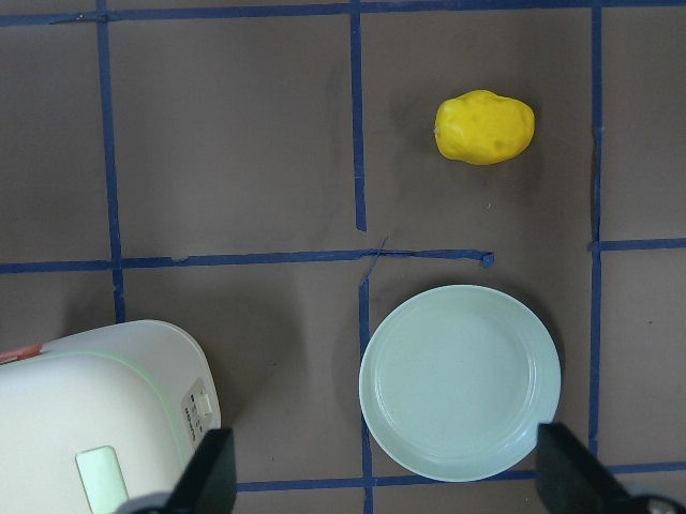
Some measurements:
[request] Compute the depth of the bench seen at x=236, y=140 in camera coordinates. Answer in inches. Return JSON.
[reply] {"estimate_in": 19.0}
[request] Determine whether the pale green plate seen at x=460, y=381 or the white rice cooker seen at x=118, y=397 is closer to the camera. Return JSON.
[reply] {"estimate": "white rice cooker"}
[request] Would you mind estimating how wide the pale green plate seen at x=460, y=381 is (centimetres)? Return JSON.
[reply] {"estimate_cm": 19.9}
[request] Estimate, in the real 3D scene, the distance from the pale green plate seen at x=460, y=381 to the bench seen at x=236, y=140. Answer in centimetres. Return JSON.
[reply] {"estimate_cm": 32.7}
